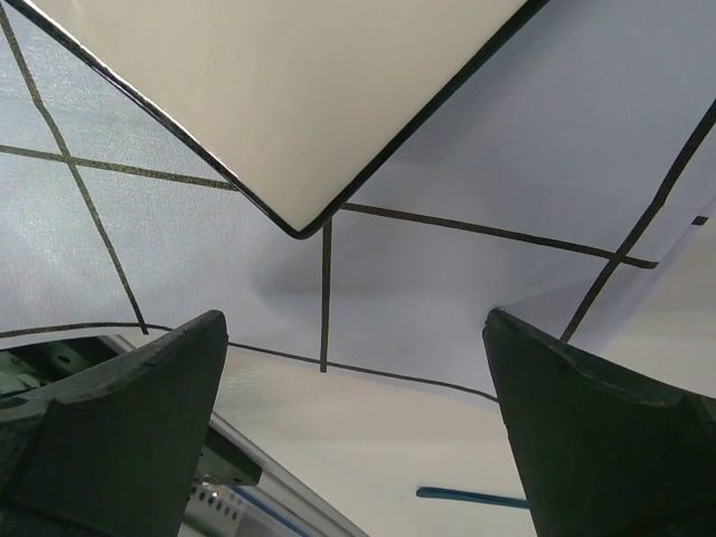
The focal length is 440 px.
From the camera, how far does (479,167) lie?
11.2 centimetres

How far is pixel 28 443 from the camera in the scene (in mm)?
59

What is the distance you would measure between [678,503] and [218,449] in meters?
0.261

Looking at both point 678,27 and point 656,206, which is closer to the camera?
point 678,27

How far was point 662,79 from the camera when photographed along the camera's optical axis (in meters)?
0.090

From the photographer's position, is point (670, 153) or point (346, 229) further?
point (346, 229)

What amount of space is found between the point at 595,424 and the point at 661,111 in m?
0.068

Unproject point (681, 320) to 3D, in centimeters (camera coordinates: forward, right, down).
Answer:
(13.5, 10.0, 1.6)

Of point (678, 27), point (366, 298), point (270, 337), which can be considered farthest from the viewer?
point (270, 337)

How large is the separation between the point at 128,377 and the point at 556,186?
0.109 metres

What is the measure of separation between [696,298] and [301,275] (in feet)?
0.404

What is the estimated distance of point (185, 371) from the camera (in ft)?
0.370

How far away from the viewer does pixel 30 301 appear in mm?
193

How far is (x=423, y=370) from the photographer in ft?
0.592

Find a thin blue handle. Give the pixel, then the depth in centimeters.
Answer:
(470, 498), 26.4 centimeters

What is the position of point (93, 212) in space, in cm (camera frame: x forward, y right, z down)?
(15.0, -9.3, -1.9)

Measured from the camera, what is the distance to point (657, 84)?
9.1cm

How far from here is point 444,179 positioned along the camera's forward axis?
0.116m
